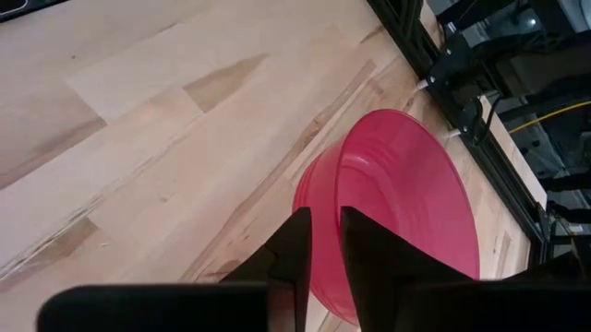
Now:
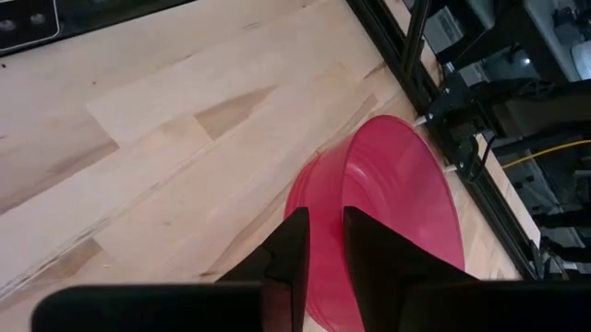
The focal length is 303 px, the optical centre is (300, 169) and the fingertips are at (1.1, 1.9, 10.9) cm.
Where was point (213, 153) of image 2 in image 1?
[206, 126]
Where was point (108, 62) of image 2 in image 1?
[86, 34]
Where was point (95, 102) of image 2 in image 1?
[76, 77]
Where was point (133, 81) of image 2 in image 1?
[115, 54]
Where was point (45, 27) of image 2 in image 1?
out of view
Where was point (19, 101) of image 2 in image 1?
out of view
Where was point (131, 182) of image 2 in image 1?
[122, 159]
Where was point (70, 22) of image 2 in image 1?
out of view
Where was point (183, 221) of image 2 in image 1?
[179, 197]
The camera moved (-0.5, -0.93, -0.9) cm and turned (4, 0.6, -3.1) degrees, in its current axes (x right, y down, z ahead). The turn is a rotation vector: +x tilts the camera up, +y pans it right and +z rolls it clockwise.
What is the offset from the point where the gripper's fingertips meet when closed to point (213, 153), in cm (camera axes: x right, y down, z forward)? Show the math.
In image 1: (206, 126)
Lens distortion: small
With the camera's turn undone = (206, 126) rotated by (-4, -0.6, 3.1) degrees = (205, 142)
Parallax in y = 142 − 153 = -11 px
Pixels from centre = 142 − 169 = -27 px
Depth = (focal length × move down − pixels from centre × move ahead) / parallax = (303 × (-0.93) − (-27) × (-0.9)) / (-11) = (-281.79 − 24.3) / (-11) = -306.09 / (-11) = 27.8 cm
Right of the camera = (x − centre x) × depth / focal length = (213 − 300) × 27.8 / 303 = -8.0 cm
Down from the camera = (y − centre y) × depth / focal length = (153 − 169) × 27.8 / 303 = -1.5 cm
From the fingertips = (right, down, depth) − fingertips = (-8.0, -1.5, 27.8) − (1.1, 1.9, 10.9) = (-9.1, -3.4, 16.9) cm
Between the fingers? no
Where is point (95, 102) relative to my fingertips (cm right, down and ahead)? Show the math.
In image 1: (76, 77)
Lens distortion: small
With the camera's turn undone = (76, 77) rotated by (-4, -0.6, 3.1) degrees = (80, 87)
Parallax in x = 80 − 95 = -15 px
Pixels from centre = 80 − 300 = -220 px
Depth = (focal length × move right − pixels from centre × move ahead) / parallax = (303 × (-0.5) − (-220) × (-0.9)) / (-15) = (-151.5 − 198) / (-15) = -349.5 / (-15) = 23.3 cm
Right of the camera = (x − centre x) × depth / focal length = (95 − 300) × 23.3 / 303 = -15.8 cm
Down from the camera = (y − centre y) × depth / focal length = (102 − 169) × 23.3 / 303 = -5.2 cm
From the fingertips = (right, down, depth) − fingertips = (-15.8, -5.2, 23.3) − (1.1, 1.9, 10.9) = (-16.9, -7.1, 12.4) cm
Between the fingers? no
